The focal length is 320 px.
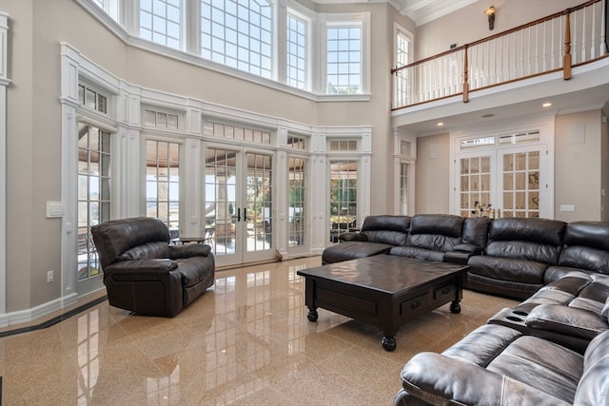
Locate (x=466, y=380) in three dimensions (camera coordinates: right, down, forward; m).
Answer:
(0.56, 0.61, 1.08)

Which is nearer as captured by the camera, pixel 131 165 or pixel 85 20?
pixel 85 20

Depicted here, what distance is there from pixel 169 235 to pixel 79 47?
8.53 ft

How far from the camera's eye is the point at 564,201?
230 inches

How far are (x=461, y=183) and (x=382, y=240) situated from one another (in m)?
2.99

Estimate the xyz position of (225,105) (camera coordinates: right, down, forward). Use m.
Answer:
(-1.41, -1.74, 5.60)

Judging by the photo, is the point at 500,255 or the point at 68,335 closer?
the point at 68,335

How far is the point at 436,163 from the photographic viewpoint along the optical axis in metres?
7.60

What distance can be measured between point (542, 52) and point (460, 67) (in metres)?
1.47

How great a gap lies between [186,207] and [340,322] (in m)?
3.24

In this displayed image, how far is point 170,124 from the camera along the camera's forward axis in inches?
201

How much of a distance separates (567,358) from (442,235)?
12.1 ft

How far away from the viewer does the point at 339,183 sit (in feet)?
23.3

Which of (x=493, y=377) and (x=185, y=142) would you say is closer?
(x=493, y=377)

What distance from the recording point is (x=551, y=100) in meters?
5.13

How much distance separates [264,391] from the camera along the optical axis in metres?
2.04

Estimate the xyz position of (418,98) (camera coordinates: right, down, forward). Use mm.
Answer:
(2678, -2465, 7430)

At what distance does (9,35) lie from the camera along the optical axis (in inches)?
119

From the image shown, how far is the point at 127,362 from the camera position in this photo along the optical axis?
2.38m

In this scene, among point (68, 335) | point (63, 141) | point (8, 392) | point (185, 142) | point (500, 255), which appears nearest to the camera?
point (8, 392)

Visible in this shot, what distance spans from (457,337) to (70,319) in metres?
3.77

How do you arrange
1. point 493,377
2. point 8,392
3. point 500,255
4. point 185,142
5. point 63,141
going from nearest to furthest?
point 493,377 → point 8,392 → point 63,141 → point 500,255 → point 185,142

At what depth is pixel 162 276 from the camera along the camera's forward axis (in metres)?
3.23
